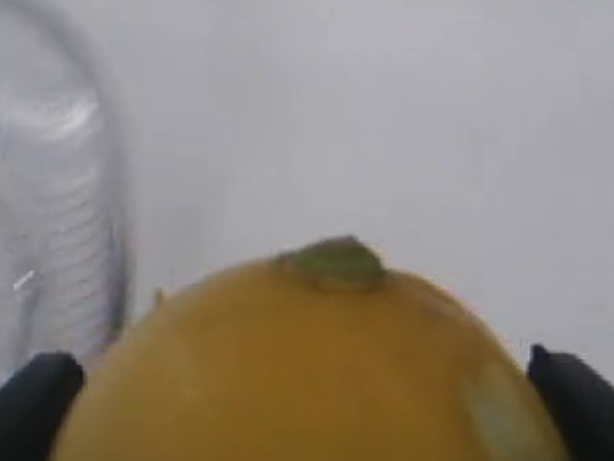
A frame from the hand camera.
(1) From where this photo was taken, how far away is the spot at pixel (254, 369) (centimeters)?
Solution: 10
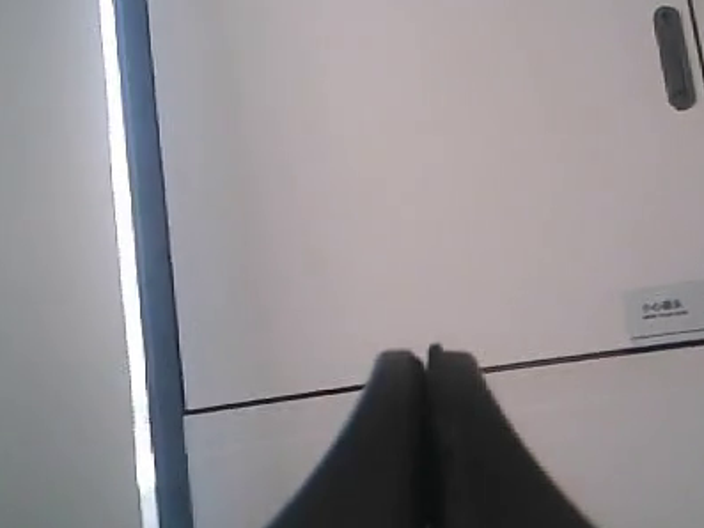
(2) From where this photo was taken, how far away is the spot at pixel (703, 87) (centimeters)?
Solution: 95
